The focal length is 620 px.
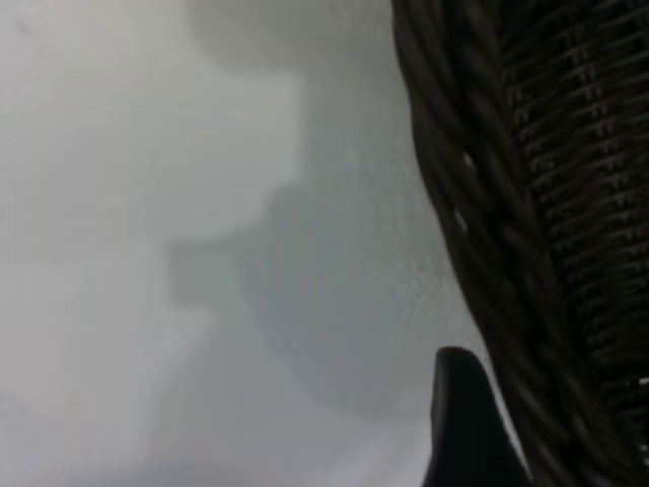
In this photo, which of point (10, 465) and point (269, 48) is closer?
point (269, 48)

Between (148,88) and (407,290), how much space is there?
0.109m

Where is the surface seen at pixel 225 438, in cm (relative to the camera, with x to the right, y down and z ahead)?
(-3.9, 6.9, 22.9)

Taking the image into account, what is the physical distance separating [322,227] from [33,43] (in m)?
0.108

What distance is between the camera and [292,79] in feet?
0.659

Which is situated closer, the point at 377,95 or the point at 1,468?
the point at 377,95

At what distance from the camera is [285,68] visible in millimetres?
200

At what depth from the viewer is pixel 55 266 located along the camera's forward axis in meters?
0.212

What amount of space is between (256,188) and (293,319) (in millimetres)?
48

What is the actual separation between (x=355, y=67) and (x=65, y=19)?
0.300 feet

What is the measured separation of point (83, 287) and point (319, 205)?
8.6cm

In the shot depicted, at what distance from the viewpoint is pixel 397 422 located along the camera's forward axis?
0.230 meters

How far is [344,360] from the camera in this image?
0.224m

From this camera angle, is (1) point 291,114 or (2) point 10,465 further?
(2) point 10,465

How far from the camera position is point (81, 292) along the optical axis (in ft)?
0.705

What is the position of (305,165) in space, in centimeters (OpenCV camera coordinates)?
(-0.9, -2.8, 20.7)

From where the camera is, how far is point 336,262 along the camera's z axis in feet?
0.706

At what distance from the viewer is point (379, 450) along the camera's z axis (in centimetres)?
23.2

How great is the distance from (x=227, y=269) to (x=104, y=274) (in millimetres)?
42

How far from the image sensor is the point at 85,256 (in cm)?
21.2

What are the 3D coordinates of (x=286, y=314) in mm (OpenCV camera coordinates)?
(-16, 22, 219)
